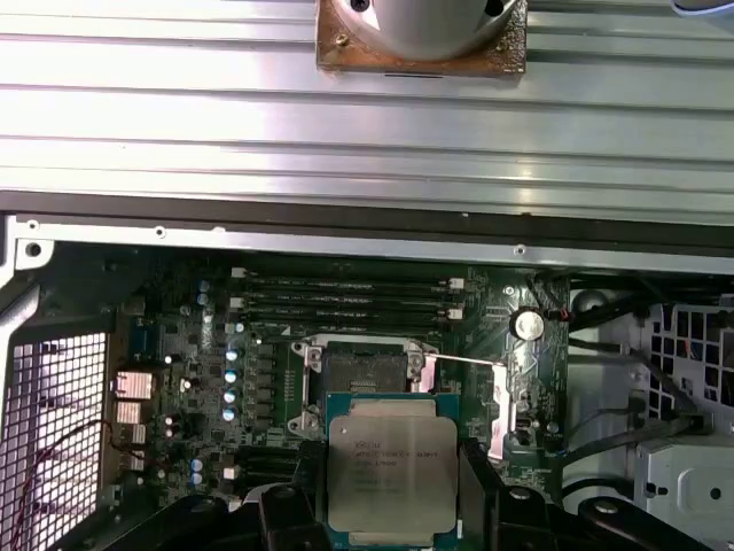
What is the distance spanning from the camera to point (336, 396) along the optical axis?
15.4cm

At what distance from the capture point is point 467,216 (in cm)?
17.1

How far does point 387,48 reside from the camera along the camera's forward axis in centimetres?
33.3

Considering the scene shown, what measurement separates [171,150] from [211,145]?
0.102ft

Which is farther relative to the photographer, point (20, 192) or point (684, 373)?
point (684, 373)

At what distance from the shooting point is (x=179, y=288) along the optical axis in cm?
32.2

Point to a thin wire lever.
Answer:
(467,361)

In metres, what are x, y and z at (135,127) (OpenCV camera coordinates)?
(-0.176, -0.117, 0.347)

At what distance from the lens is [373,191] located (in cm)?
34.6

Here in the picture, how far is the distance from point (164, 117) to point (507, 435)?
13.08 inches

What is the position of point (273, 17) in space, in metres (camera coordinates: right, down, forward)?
(-0.070, -0.203, 0.349)

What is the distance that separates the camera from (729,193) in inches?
13.56

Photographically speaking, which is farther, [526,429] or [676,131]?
[676,131]

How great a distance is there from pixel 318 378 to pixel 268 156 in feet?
0.557

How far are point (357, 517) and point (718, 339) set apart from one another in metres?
0.242

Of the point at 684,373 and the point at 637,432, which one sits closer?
the point at 637,432

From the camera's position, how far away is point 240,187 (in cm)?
34.6

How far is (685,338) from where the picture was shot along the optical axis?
29.1cm
